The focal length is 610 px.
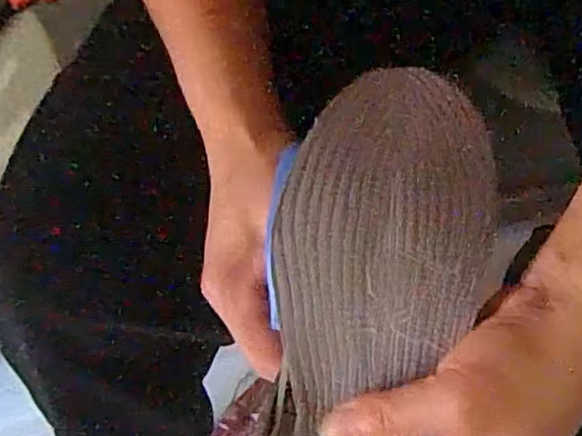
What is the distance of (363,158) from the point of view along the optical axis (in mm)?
245

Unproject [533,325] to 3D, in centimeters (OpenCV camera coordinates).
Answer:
(8.2, 3.6, 19.3)

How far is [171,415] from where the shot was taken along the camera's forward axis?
485 mm

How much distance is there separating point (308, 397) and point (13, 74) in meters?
0.33

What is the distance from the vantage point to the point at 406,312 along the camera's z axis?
21.9 centimetres

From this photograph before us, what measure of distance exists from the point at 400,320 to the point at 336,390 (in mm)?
37

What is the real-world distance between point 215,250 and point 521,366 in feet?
0.47

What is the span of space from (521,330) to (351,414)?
2.70 inches

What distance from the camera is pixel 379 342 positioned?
8.71 inches

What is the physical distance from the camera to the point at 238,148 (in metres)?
0.28

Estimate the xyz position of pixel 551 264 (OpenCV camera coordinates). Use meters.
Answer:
(0.096, 0.017, 0.213)

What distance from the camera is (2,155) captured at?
0.44 metres

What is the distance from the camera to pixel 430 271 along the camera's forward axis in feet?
0.73

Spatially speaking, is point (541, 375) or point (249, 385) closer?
point (541, 375)

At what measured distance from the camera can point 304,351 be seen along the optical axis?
22.9 centimetres

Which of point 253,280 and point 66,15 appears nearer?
point 253,280

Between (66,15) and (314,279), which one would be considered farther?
(66,15)

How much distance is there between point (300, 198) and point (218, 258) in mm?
55

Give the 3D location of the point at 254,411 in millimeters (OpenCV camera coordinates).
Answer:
(-28, 155, 482)

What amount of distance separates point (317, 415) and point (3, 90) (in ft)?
1.10

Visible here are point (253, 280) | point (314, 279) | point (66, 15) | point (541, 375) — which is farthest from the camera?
point (66, 15)

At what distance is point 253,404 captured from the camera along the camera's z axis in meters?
0.48

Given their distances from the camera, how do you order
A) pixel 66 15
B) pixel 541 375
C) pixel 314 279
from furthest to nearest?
pixel 66 15
pixel 314 279
pixel 541 375
